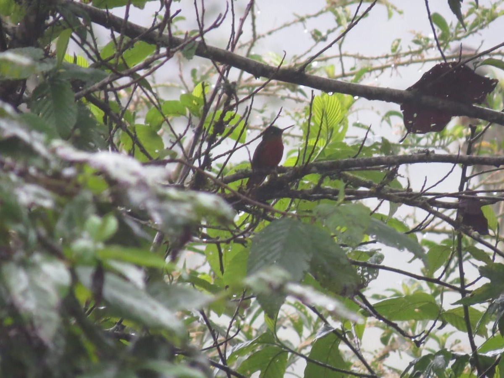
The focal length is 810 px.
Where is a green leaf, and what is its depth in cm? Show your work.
Pixel: (153, 191)
Edge pixels: (58, 146), (224, 223)
Size in pixels = √((224 − 58)² + (223 − 146)²) = 183 px
Actual size ≈ 11.7 cm
Depth = focal length × actual size / size in pixels = 810 × 11.7 / 183 = 51.8 cm
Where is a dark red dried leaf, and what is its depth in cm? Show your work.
Pixel: (446, 90)
Edge pixels: (405, 121), (477, 74)
Size in pixels = √((477 − 405)² + (121 − 74)²) = 86 px
Actual size ≈ 9.3 cm
Depth = focal length × actual size / size in pixels = 810 × 9.3 / 86 = 87.6 cm
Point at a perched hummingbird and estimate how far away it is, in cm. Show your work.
Pixel: (266, 154)
Edge pixels: (248, 188), (279, 128)
Size in pixels = √((279 − 248)² + (188 − 128)²) = 68 px
Actual size ≈ 9.5 cm
Depth = focal length × actual size / size in pixels = 810 × 9.5 / 68 = 113.2 cm
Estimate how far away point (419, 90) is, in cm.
87.0
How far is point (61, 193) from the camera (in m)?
0.52
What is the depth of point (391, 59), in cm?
143.0
